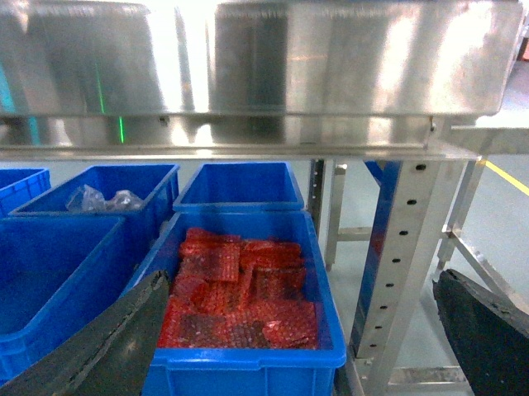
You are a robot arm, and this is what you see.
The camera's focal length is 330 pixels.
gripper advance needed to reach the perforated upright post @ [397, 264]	29.4 cm
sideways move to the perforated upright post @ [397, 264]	16.9 cm to the right
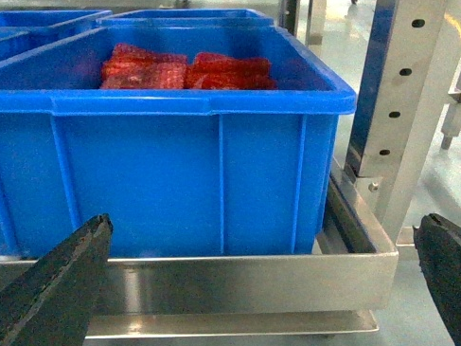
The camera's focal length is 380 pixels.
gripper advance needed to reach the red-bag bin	18.6 cm
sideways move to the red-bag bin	7.9 cm to the left
